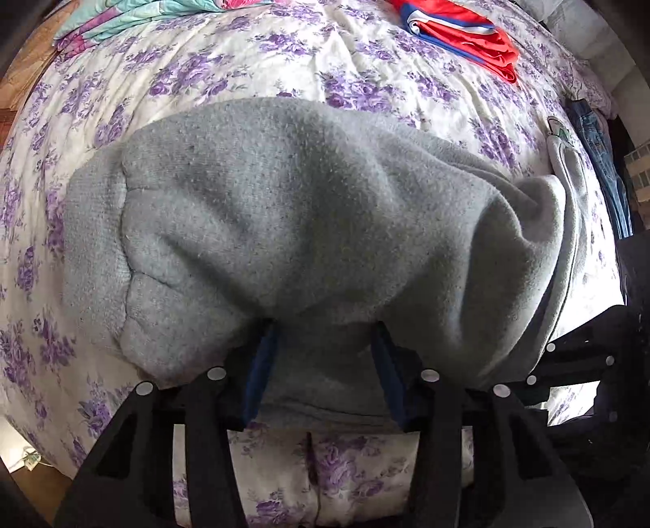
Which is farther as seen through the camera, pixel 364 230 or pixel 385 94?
pixel 385 94

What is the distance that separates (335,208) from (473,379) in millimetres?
114

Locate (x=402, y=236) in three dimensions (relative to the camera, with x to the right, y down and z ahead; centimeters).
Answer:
(3.2, -1.2, 9.7)

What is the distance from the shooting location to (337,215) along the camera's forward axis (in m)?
0.098

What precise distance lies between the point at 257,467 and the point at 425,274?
0.481 ft

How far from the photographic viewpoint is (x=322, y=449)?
0.126m

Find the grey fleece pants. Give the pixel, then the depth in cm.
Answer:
(308, 227), 10.1 cm

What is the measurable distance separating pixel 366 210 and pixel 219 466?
0.318ft

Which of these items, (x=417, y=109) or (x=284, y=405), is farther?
(x=417, y=109)

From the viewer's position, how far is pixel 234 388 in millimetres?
72

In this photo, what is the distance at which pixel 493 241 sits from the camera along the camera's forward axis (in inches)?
4.02

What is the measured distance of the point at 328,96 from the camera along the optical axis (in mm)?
166

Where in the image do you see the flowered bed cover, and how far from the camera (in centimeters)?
(284, 68), 15.7 centimeters

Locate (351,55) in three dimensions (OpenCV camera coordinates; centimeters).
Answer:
(2.8, -21.1, 18.0)

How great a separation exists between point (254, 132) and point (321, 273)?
0.065 m

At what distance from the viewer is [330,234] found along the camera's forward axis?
100 mm

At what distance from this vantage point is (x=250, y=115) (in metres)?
0.088

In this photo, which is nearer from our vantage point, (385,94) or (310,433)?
(310,433)

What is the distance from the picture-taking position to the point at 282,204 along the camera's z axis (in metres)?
0.096
